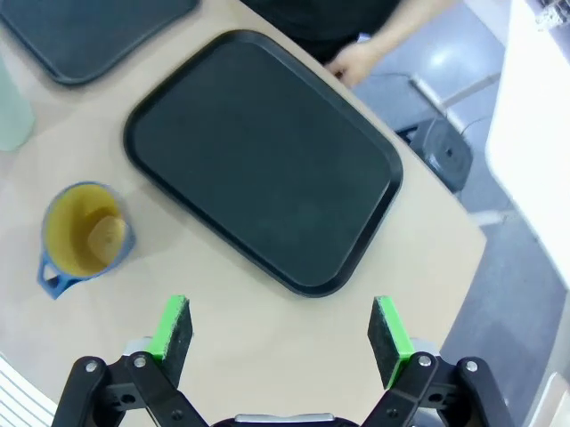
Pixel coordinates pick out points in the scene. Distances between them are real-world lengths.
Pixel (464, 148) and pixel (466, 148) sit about 1.4 cm from each other.
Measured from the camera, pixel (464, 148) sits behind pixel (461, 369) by 112.1 cm.
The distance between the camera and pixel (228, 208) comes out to 38.1 cm.
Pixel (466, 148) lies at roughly 121.7 cm from the camera.
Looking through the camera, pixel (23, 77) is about 30.6 cm away.
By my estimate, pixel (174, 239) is 36.0 cm from the camera.
